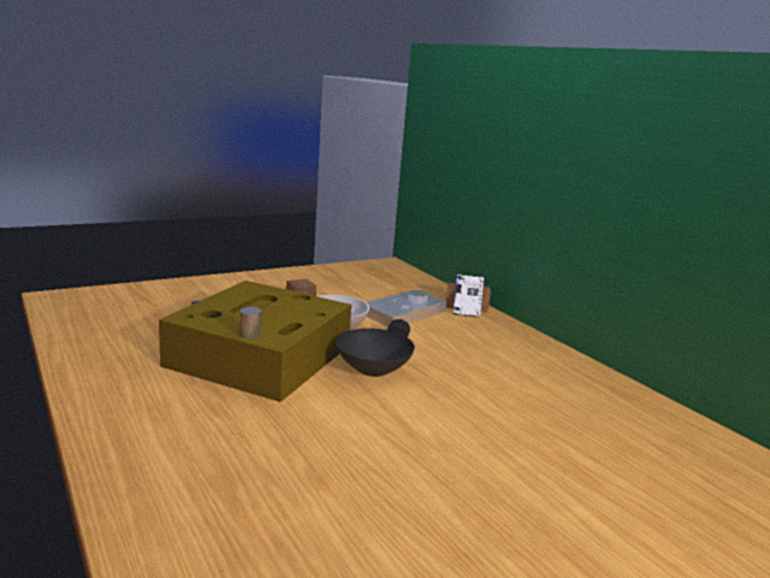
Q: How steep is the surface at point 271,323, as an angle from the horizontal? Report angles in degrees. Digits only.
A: 0
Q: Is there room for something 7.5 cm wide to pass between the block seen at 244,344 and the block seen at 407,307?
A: Yes
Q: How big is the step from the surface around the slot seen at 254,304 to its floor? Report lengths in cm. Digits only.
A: 1.0
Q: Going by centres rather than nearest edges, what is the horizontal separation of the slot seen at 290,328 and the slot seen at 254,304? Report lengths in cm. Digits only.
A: 10.8
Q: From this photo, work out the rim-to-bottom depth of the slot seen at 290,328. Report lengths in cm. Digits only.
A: 1.2
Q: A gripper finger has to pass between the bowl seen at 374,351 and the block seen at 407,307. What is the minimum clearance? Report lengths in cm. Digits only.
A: 11.4
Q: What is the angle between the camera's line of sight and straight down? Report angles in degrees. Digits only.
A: 71
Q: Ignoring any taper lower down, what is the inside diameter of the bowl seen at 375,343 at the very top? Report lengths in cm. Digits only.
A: 11.7
